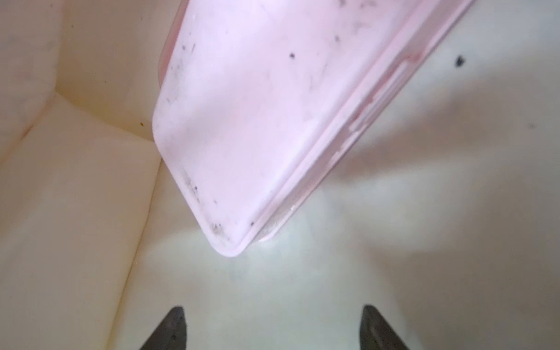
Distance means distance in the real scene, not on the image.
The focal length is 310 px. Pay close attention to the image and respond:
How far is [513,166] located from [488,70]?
1.02 inches

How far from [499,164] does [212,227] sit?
11.5cm

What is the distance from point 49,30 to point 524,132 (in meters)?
0.234

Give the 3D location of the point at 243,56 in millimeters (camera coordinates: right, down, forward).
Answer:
(-15, -44, 119)

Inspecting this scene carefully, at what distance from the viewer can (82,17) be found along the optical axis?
183 mm

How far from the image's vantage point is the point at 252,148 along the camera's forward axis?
0.400ft

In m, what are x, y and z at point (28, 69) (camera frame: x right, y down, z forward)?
(-0.150, -0.059, 0.174)

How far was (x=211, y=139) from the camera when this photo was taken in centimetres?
14.0

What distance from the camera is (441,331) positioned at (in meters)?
0.095

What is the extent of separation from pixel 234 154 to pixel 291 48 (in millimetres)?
48

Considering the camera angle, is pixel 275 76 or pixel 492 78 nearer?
pixel 492 78

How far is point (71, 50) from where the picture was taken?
7.64 inches

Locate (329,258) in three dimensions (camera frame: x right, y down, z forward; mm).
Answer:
(20, 31, 131)

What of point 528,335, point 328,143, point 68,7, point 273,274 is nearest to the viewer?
point 528,335

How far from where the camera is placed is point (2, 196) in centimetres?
16.8

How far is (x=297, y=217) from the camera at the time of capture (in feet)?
0.492

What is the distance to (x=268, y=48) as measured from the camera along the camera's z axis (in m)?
0.108

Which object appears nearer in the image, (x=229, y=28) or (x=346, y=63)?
(x=346, y=63)

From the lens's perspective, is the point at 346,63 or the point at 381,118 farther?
the point at 381,118

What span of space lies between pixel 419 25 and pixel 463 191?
46mm

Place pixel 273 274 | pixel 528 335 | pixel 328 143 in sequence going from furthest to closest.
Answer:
1. pixel 273 274
2. pixel 328 143
3. pixel 528 335

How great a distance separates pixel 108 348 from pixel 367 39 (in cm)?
19.1

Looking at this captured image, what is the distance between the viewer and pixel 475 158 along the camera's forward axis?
90mm
